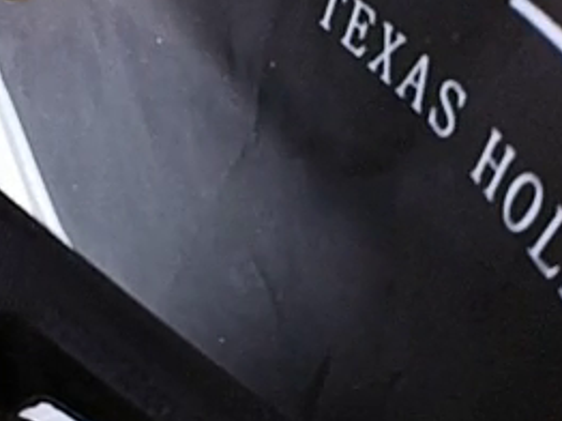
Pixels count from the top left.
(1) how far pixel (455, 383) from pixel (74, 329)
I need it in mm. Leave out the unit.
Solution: 47
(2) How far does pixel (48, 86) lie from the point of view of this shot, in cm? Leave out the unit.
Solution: 22.0
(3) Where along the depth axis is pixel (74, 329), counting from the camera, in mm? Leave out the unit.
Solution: 73
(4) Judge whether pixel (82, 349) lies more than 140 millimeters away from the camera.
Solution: no
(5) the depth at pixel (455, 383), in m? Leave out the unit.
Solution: 0.087
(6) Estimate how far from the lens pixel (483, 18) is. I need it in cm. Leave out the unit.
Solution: 7.3
